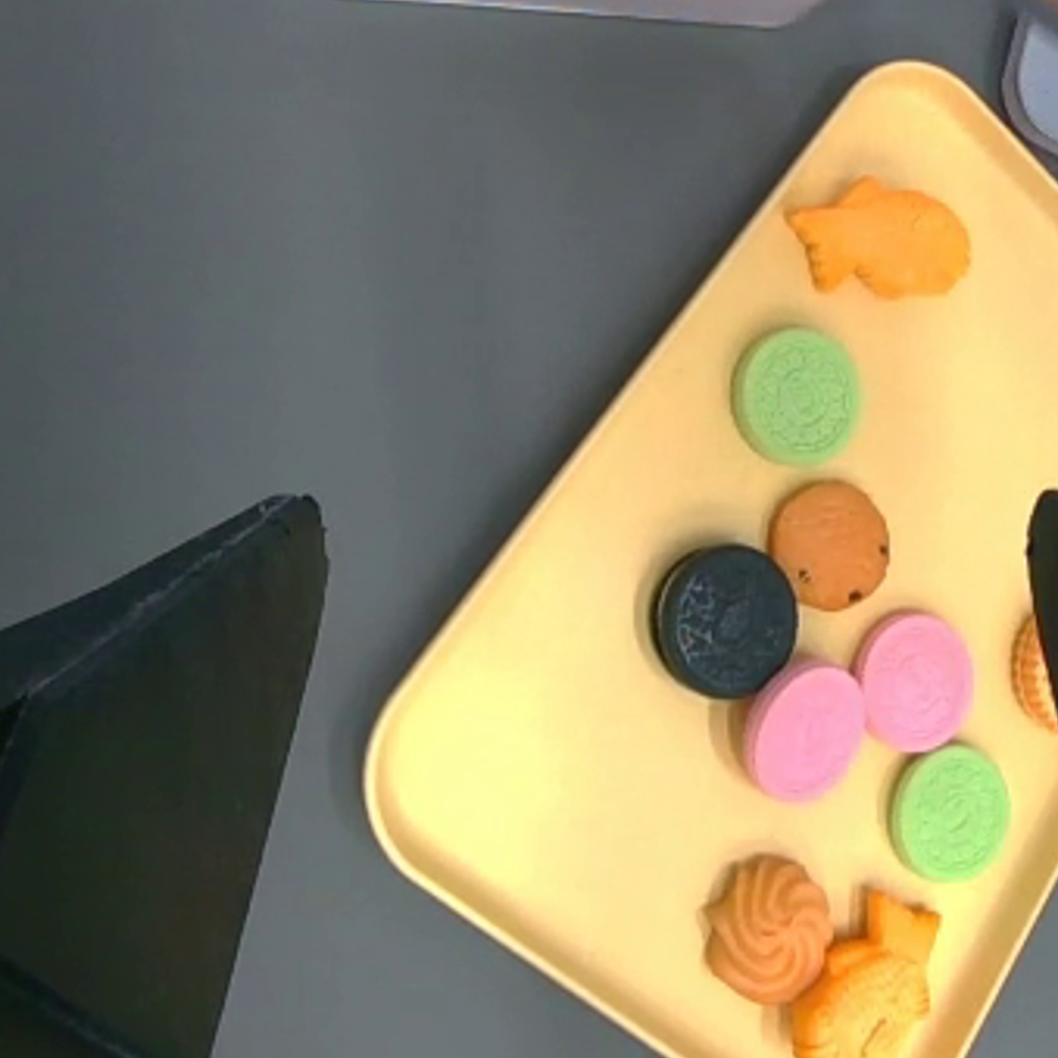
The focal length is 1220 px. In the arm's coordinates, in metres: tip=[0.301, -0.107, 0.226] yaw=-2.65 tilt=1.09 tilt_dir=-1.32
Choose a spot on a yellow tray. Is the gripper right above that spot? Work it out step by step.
Yellow tray: at (557, 788)
Spot straight below the gripper: (367, 551)
Gap right in the picture ≈ 0.056 m
Gap up in the picture ≈ -0.067 m
Picture right, in the arm's axes = (cos(yaw), sin(yaw)) = (cos(-2.65), sin(-2.65)) = (-0.882, -0.472)
Picture up, in the arm's axes = (-sin(yaw), cos(yaw)) = (0.472, -0.882)
Move = gap right × picture right + gap up × picture up = 0.056 × (-0.882, -0.472) + (-0.067) × (0.472, -0.882) = (-0.081, 0.033) m
New position = tip + move = (0.301, -0.107) + (-0.081, 0.033) = (0.220, -0.074) m
Length of the move = √((-0.081)² + 0.033²) = 0.087 m
Lined up (within 0.02 m)? 0.087 ≥ 0.02, so no
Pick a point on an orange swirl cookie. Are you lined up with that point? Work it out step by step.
Orange swirl cookie: at (769, 919)
Spot straight below the gripper: (367, 551)
Gap right in the picture ≈ 0.120 m
Gap up in the picture ≈ -0.108 m
Picture right, in the arm's axes = (cos(yaw), sin(yaw)) = (cos(-2.65), sin(-2.65)) = (-0.882, -0.472)
Picture up, in the arm's axes = (-sin(yaw), cos(yaw)) = (0.472, -0.882)
Move = gap right × picture right + gap up × picture up = 0.120 × (-0.882, -0.472) + (-0.108) × (0.472, -0.882) = (-0.157, 0.039) m
New position = tip + move = (0.301, -0.107) + (-0.157, 0.039) = (0.144, -0.068) m
Length of the move = √((-0.157)² + 0.039²) = 0.162 m
Lined up (within 0.02 m)? 0.162 ≥ 0.02, so no
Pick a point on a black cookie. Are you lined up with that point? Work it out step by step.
Black cookie: at (728, 622)
Spot straight below the gripper: (367, 551)
Gap right in the picture ≈ 0.105 m
Gap up in the picture ≈ -0.021 m
Picture right, in the arm's axes = (cos(yaw), sin(yaw)) = (cos(-2.65), sin(-2.65)) = (-0.882, -0.472)
Picture up, in the arm's axes = (-sin(yaw), cos(yaw)) = (0.472, -0.882)
Move = gap right × picture right + gap up × picture up = 0.105 × (-0.882, -0.472) + (-0.021) × (0.472, -0.882) = (-0.103, -0.031) m
New position = tip + move = (0.301, -0.107) + (-0.103, -0.031) = (0.198, -0.138) m
Length of the move = √((-0.103)² + (-0.031)²) = 0.108 m
Lined up (within 0.02 m)? 0.108 ≥ 0.02, so no
